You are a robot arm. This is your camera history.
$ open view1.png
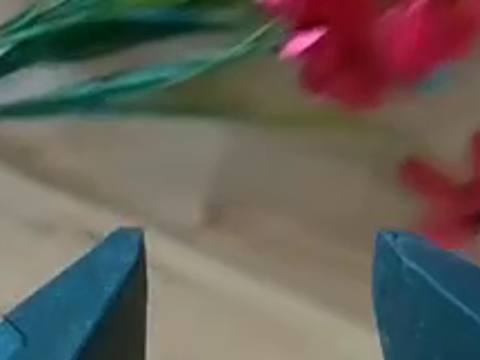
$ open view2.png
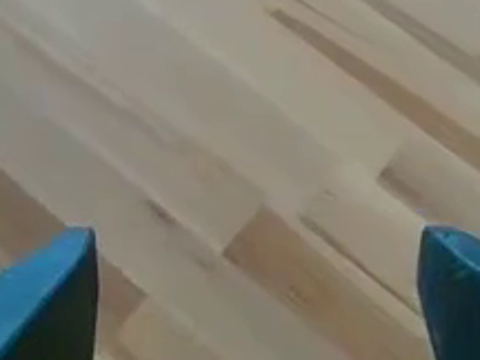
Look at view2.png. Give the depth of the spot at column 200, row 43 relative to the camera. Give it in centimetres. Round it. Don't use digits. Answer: forty-four centimetres
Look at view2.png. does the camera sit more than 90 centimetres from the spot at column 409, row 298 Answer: nope
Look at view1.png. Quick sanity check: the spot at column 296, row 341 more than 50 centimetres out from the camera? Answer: nope
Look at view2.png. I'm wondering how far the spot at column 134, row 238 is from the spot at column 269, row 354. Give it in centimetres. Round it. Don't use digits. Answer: ten centimetres
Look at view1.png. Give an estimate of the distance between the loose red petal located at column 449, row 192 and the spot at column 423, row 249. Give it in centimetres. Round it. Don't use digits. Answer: twelve centimetres
